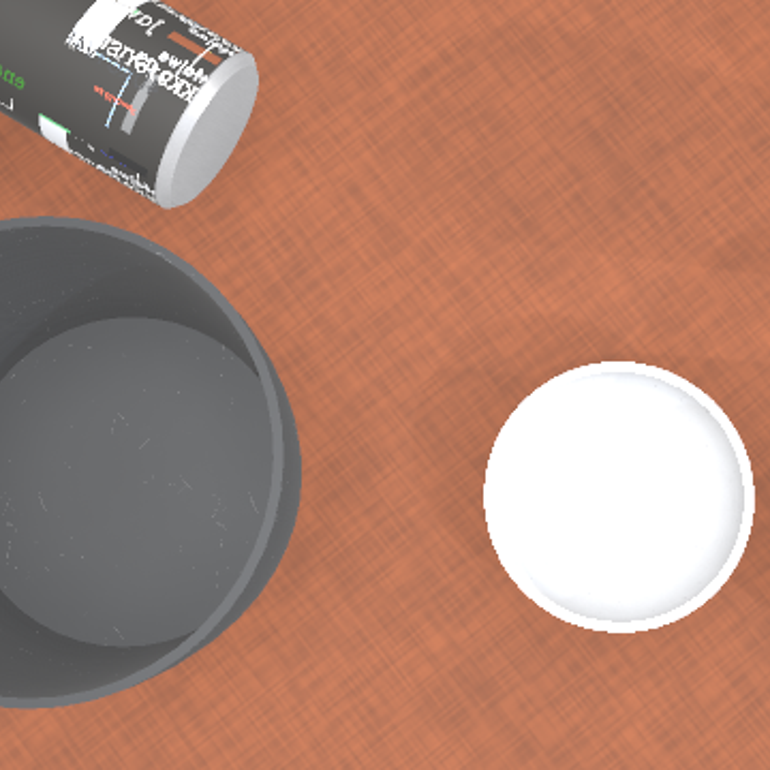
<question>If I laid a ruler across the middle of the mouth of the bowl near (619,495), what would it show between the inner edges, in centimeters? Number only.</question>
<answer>10.2</answer>
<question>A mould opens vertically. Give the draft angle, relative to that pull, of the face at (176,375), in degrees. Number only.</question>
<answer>90</answer>
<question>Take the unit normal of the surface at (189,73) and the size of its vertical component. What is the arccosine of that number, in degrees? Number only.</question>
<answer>18</answer>
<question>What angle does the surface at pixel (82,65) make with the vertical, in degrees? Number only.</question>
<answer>78</answer>
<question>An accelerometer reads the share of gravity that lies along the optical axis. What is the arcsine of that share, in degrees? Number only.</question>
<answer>82</answer>
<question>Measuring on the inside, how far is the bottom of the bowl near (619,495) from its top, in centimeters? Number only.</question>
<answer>3.2</answer>
